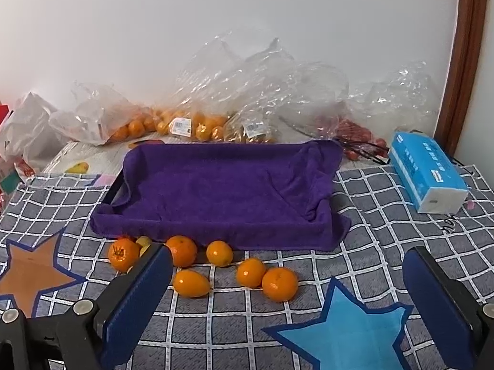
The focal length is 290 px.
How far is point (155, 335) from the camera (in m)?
0.245
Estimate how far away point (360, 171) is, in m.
0.507
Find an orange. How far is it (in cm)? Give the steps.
Pixel: (281, 282)
Edges: (261, 284), (298, 284)
Apparent size = 298 - 261 = 37 px
Physical size ~ 3.9 cm
Distance from the camera = focal length * physical size / apparent size = 290 * 3.9 / 37 = 30.6 cm
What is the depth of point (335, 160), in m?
0.525
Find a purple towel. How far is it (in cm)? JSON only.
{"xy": [251, 197], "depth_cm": 44.5}
